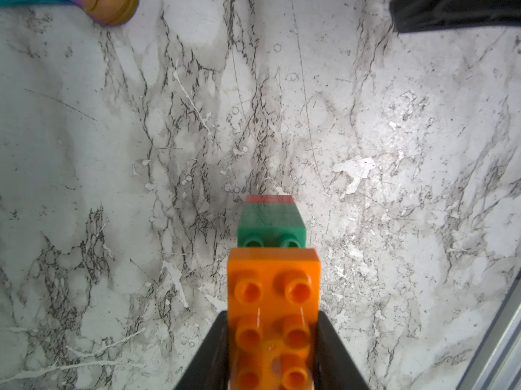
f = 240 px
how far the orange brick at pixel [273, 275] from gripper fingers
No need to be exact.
My estimate: 3 cm.
